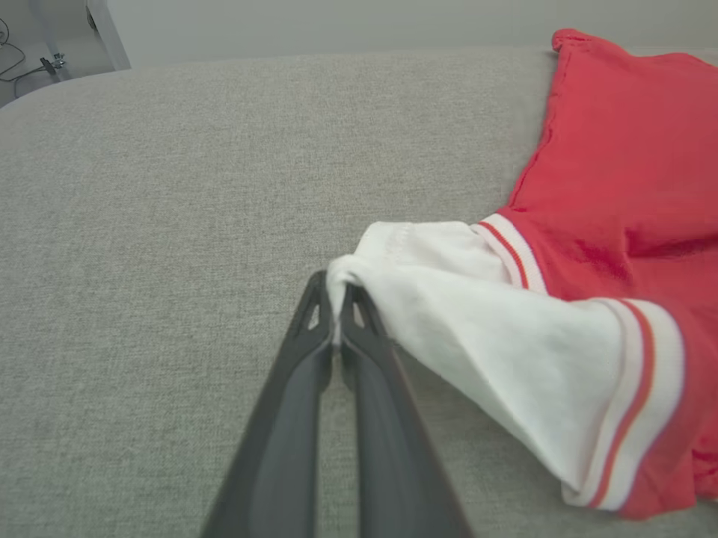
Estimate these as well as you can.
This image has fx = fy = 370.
| closest to lens, pixel (533, 440) or pixel (273, 95) | pixel (533, 440) |
| 3D dist pixel (510, 73) to pixel (124, 54) (centimetres) | 57.2 |
| sensor-to-pixel (510, 73) distance (centimetres) | 29.8 |
| nearer item, pixel (654, 210) vs pixel (126, 467) | pixel (126, 467) |
| nearer to lens (pixel (124, 54) / pixel (535, 51)) | pixel (535, 51) |
